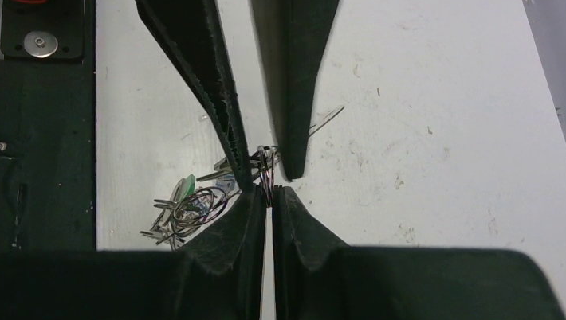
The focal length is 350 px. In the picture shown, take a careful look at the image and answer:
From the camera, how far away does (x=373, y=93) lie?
0.467 meters

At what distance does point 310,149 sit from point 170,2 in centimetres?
34.8

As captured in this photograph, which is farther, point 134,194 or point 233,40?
point 233,40

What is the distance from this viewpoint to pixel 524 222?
1.669 ft

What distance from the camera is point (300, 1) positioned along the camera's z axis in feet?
0.270

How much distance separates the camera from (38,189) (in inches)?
12.20

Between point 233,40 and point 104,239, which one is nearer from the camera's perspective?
point 104,239

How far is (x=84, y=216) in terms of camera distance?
12.55 inches

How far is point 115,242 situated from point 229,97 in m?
0.288

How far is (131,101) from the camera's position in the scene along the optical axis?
0.357m

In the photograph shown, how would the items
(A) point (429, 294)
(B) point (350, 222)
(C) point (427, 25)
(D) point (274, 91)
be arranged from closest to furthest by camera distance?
(A) point (429, 294) → (D) point (274, 91) → (B) point (350, 222) → (C) point (427, 25)

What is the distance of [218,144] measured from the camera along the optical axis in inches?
14.90

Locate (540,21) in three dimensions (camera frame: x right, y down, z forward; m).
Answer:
(0.482, -0.260, 0.642)

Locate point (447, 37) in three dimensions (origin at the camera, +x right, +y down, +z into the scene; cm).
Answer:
(25.9, -19.4, 54.2)

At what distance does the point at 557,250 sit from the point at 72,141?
657 mm

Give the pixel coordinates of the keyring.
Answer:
(262, 155)

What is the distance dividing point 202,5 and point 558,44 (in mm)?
774

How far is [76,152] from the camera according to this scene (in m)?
0.327
